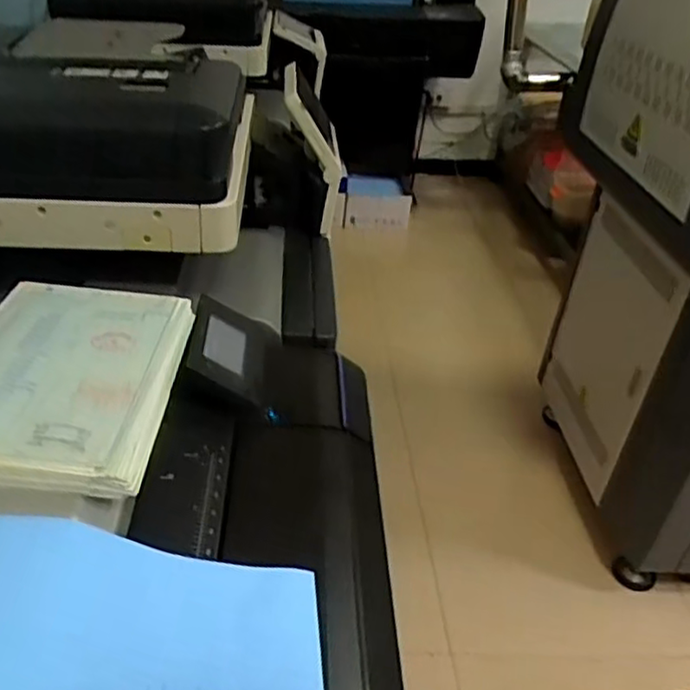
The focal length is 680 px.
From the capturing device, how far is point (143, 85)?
1027mm

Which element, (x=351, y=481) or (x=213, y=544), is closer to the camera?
(x=213, y=544)

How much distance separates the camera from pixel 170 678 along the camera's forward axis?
0.50m

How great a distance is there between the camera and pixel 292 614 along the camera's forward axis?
580mm

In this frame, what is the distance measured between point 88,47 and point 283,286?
24.56 inches

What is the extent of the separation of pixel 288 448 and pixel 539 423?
68.21 inches

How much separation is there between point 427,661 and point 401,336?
101.9 cm

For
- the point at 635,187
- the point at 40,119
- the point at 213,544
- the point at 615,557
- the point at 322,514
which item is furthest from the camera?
the point at 615,557

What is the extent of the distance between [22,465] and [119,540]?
0.352ft

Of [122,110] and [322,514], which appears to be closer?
[322,514]

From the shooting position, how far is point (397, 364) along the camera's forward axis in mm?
2237

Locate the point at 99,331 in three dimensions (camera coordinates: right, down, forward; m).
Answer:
(-0.275, -0.016, 0.743)

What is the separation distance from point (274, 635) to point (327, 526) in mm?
171

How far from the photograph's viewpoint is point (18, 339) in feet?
2.32

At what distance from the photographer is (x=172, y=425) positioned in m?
0.75

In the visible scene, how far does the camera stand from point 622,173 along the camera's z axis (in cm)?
152.5

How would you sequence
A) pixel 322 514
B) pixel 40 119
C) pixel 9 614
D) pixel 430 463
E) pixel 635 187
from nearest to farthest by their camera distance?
pixel 9 614 → pixel 322 514 → pixel 40 119 → pixel 635 187 → pixel 430 463

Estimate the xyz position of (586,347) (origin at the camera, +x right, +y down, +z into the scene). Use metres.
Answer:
(0.643, 0.008, 1.909)

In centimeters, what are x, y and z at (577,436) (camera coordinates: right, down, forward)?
(65.0, 26.1, 199.7)

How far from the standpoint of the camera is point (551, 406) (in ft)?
7.16

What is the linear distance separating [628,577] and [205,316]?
4.594 ft

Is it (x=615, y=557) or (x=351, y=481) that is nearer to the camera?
(x=351, y=481)

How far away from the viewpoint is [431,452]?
7.429ft
